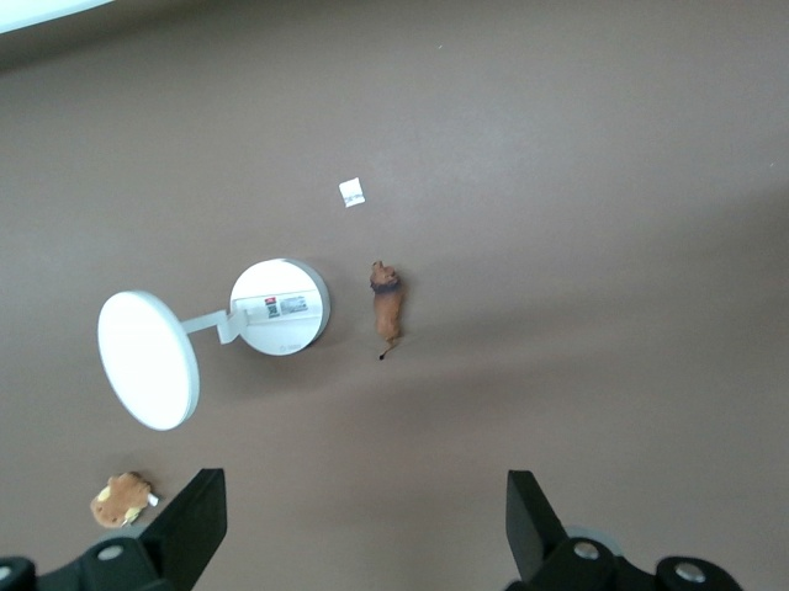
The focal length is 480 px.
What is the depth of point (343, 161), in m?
0.577
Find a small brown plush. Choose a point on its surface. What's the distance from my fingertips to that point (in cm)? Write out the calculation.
Where the fingertips would meet: at (368, 481), depth ≈ 16.4 cm
Small brown plush: at (125, 498), depth ≈ 66.1 cm
Forward = object depth - fingertip depth = 66.1 - 16.4 = 49.7 cm
Right of the fingertips ≈ -37.1 cm
Down from the fingertips ≈ 21.4 cm
Total distance = √(forward² + right² + down²) = √(49.7² + (-37.1)² + 21.4²) = 65.6 cm
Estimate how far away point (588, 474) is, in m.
0.594
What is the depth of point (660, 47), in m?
0.514
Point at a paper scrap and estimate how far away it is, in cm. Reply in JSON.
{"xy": [351, 187], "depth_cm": 58.1}
